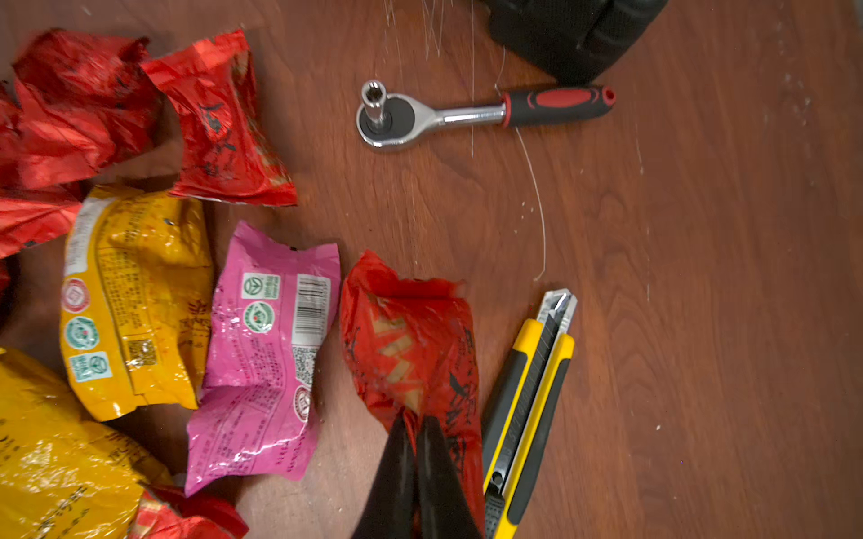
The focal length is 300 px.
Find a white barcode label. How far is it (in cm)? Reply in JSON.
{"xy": [313, 287], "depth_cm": 14.9}
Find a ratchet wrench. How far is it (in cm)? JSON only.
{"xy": [393, 118], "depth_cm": 16.5}
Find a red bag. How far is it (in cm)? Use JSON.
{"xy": [235, 169], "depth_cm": 15.7}
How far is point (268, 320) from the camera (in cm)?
13.7
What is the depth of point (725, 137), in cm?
20.4
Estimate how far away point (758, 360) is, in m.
0.19
